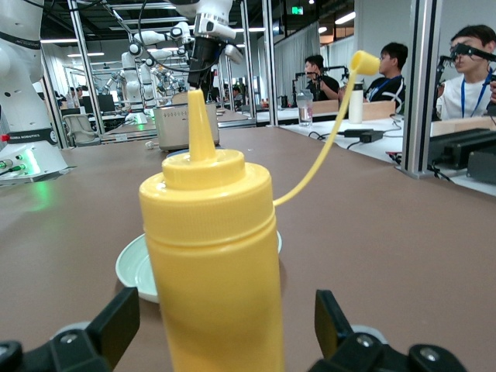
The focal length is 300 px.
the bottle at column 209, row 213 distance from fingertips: 7.4 cm
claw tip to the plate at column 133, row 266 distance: 23.7 cm
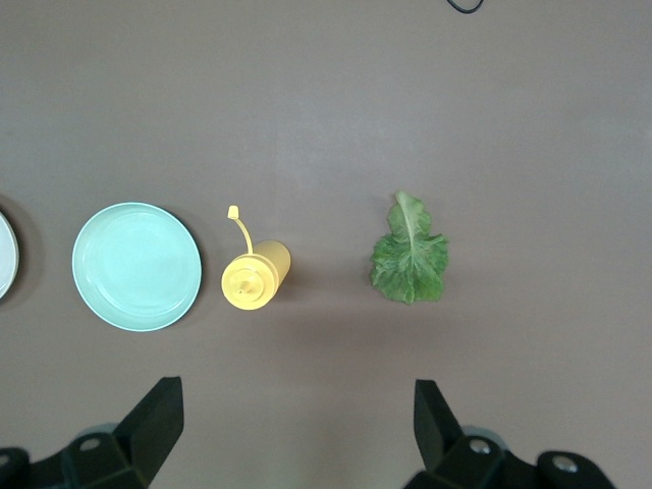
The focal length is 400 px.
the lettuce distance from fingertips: 44.5 cm
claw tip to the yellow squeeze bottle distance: 28.1 cm
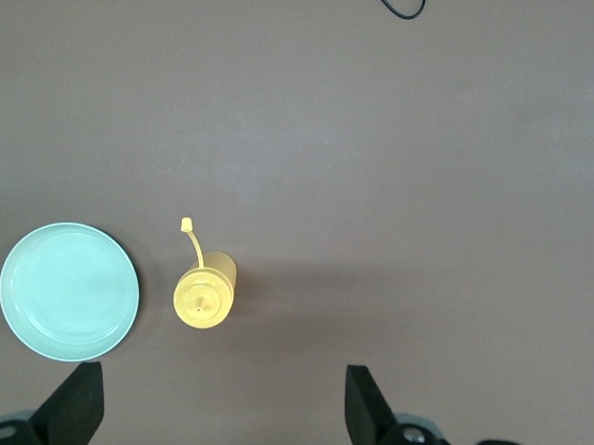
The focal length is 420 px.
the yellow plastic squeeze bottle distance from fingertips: 26.3 cm
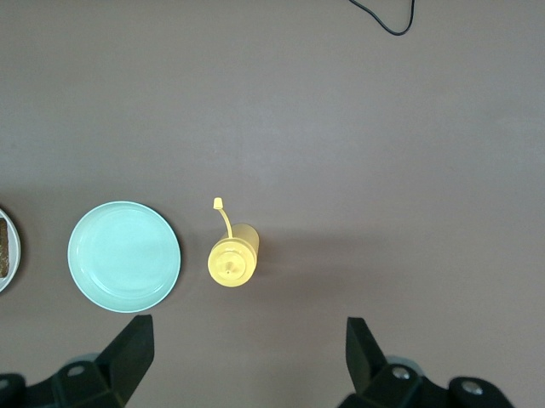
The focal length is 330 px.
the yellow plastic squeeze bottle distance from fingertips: 25.6 cm
